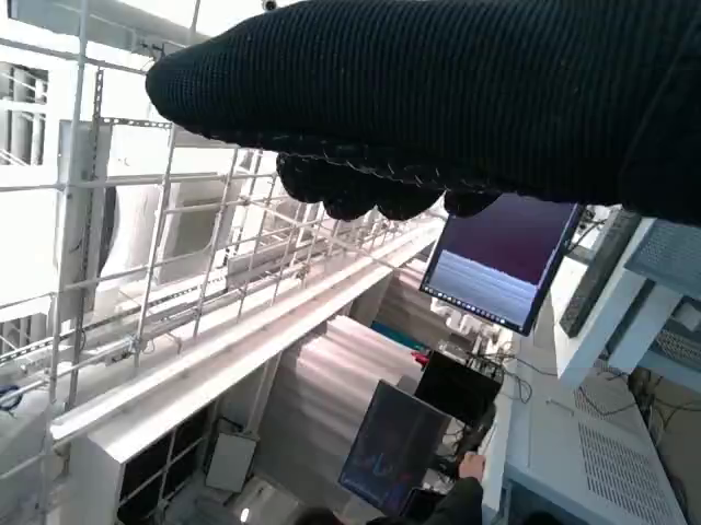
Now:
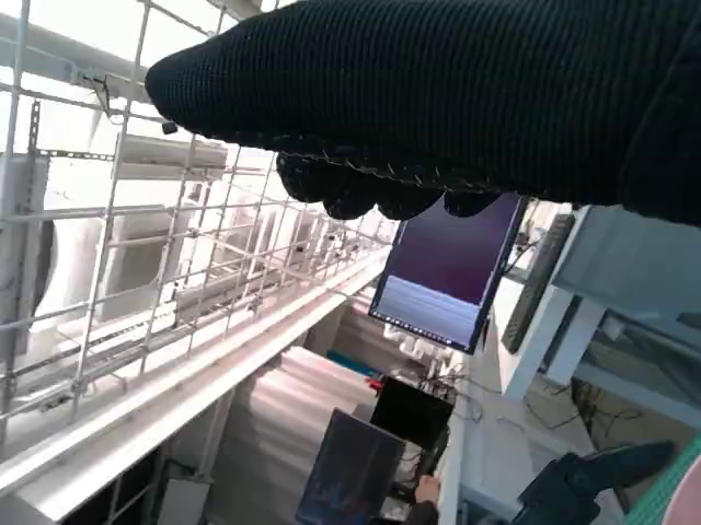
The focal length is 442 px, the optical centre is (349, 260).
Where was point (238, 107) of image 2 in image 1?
on the gripper
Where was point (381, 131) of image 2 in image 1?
on the gripper
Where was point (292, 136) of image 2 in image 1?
on the gripper
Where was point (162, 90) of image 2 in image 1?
on the gripper
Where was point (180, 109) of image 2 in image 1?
on the gripper
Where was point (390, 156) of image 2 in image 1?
on the gripper
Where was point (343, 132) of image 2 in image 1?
on the gripper
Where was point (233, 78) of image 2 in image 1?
on the gripper
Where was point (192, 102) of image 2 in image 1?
on the gripper
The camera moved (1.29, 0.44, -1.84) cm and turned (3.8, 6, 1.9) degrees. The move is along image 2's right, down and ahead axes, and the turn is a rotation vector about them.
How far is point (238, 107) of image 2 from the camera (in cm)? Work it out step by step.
Same point in image 1: it moves with the camera, so can't triangulate
Estimated depth ≈ 7.1 cm
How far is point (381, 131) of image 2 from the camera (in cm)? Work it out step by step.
Same point in image 1: it moves with the camera, so can't triangulate
Estimated depth ≈ 6.3 cm
